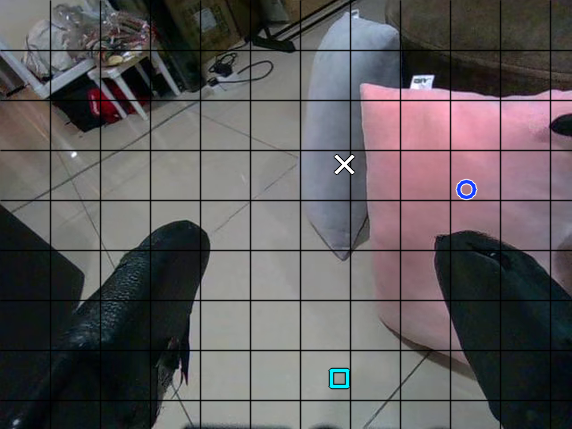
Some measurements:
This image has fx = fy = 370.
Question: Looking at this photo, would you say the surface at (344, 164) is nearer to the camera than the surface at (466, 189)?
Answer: no

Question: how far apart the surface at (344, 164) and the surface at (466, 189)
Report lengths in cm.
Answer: 27.8 centimeters

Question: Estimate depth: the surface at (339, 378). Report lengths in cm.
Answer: 60.2 centimeters

